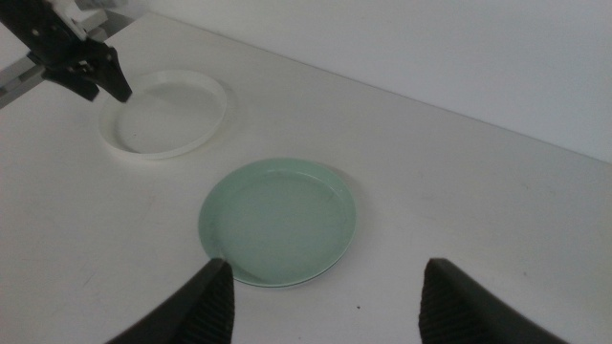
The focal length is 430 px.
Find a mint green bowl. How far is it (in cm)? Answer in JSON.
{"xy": [277, 220], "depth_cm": 51.9}
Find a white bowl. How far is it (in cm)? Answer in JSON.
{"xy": [168, 114], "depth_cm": 65.4}
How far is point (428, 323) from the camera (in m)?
0.112
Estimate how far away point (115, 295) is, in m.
0.470
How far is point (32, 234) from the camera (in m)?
0.529
